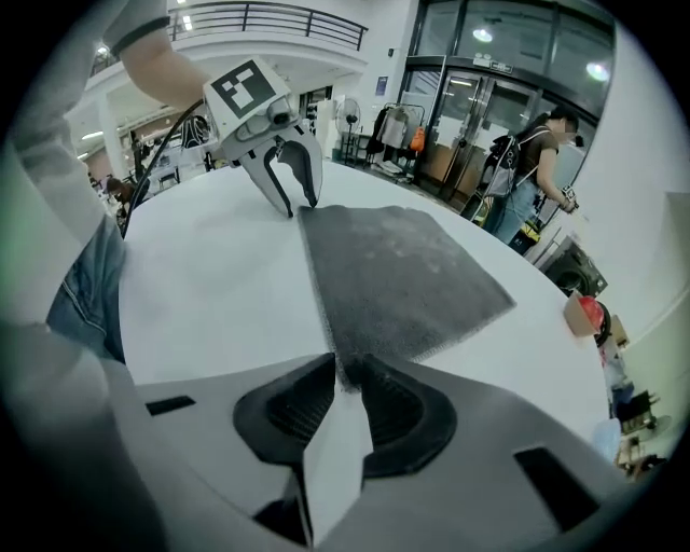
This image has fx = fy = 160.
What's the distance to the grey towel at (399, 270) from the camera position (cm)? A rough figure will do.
19 cm
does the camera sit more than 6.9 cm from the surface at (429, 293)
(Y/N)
Y
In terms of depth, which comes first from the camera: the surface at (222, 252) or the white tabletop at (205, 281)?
the white tabletop at (205, 281)
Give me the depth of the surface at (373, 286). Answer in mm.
170 mm
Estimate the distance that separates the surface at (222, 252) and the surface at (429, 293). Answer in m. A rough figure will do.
0.25 m
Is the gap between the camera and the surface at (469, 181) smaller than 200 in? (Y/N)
Y
